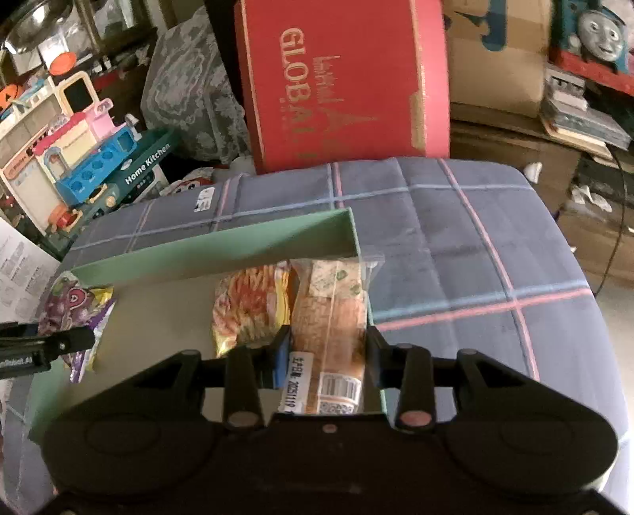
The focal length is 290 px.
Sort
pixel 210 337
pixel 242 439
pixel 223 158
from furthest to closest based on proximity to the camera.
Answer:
pixel 223 158
pixel 210 337
pixel 242 439

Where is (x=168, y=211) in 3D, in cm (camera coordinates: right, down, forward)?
(-24.8, -7.7, 40.4)

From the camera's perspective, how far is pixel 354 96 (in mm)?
397

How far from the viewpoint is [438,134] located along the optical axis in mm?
406

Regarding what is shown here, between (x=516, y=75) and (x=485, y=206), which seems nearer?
(x=485, y=206)

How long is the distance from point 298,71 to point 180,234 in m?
0.304

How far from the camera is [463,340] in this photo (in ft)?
0.718

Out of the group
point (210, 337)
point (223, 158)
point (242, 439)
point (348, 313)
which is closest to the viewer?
point (242, 439)

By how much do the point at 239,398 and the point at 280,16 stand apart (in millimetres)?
503

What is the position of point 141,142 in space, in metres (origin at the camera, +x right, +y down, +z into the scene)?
(-0.629, -0.401, 0.788)

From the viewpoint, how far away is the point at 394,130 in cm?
41.2

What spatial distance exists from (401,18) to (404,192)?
270 millimetres

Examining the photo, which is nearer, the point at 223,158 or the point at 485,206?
the point at 485,206

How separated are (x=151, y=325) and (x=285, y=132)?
35.7 cm

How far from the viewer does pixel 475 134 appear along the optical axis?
1.456 feet

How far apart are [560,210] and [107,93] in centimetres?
142.3

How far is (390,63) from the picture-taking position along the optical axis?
355mm

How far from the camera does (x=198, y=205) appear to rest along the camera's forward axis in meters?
0.397

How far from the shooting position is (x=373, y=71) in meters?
0.367

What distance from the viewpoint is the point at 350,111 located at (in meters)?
0.411

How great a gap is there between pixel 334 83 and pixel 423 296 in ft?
1.120

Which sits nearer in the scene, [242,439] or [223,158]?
[242,439]

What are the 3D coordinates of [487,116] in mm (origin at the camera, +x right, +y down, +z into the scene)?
(288, -263, 430)
